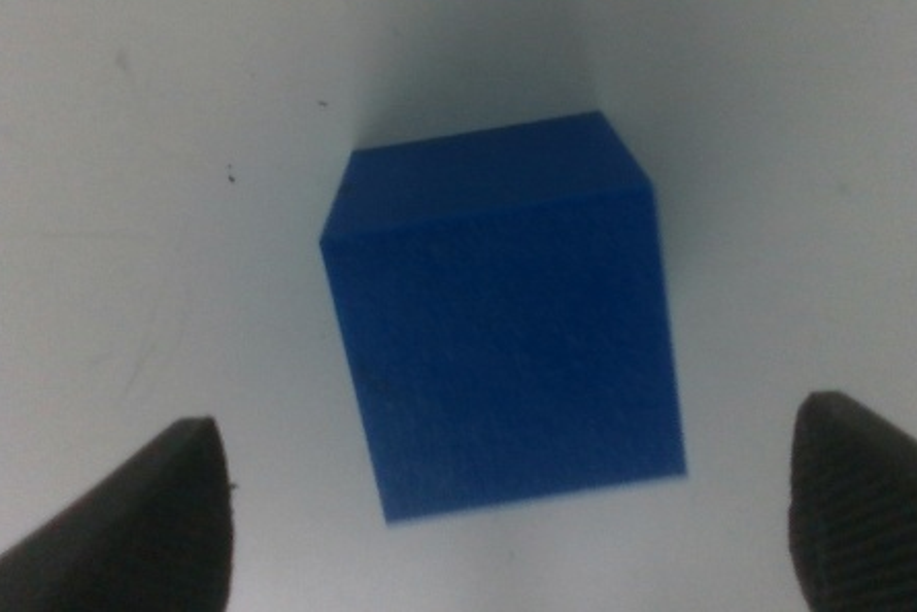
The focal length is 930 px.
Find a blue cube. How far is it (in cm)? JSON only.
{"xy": [491, 240], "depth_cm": 12.7}
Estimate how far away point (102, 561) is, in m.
0.08
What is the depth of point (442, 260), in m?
0.13
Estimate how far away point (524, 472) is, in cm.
13.7
